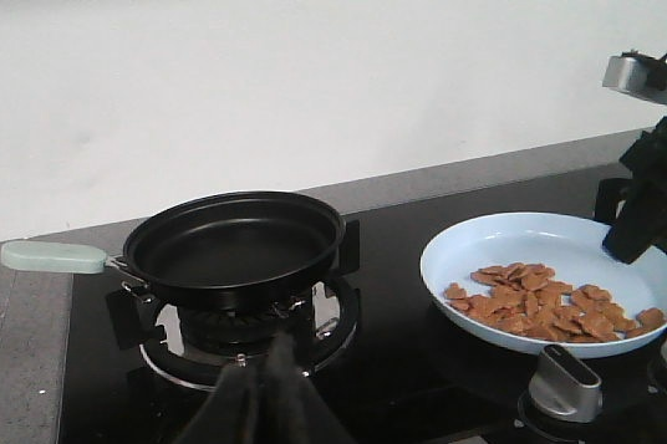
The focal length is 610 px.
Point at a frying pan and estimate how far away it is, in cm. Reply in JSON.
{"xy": [234, 251], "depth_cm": 49.6}
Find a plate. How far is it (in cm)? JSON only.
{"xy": [560, 241], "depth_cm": 53.7}
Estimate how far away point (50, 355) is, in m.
0.50
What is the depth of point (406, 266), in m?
0.56
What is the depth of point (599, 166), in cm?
72.6
